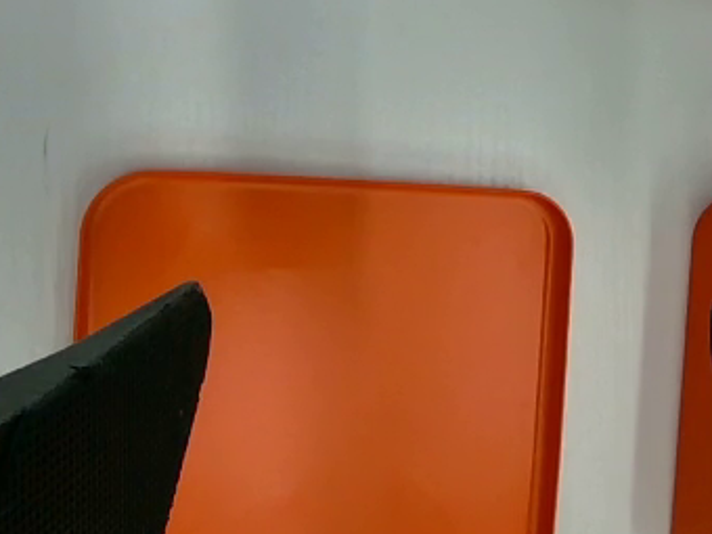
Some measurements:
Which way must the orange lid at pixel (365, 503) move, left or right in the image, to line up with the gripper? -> right
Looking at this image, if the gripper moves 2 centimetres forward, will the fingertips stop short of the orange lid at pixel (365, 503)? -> yes
